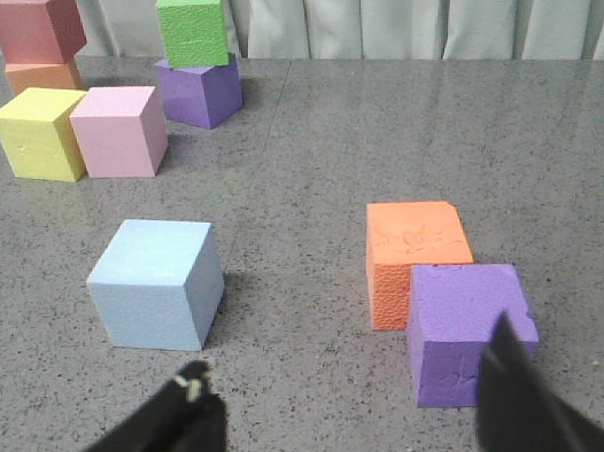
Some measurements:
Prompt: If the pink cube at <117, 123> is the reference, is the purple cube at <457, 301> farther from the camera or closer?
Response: Closer.

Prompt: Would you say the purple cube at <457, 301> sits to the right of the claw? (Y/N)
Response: Y.

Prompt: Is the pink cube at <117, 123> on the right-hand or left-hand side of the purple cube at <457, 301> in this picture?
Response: Left.

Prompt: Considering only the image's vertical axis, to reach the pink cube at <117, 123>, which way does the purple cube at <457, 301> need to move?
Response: Up.

